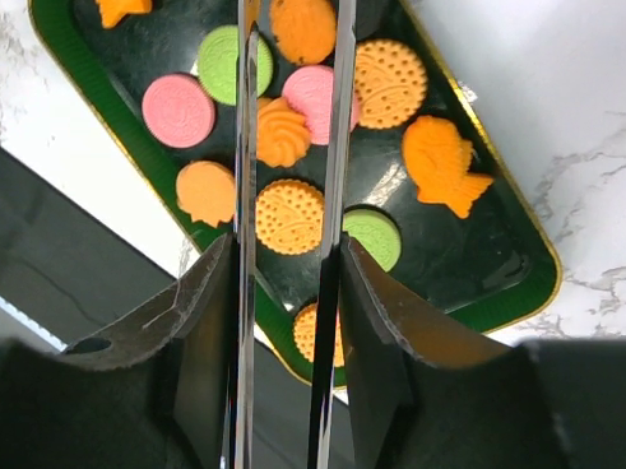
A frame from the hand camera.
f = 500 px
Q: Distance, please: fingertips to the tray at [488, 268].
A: 195 mm in a straight line.
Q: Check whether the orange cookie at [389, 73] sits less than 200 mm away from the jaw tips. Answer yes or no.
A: Yes
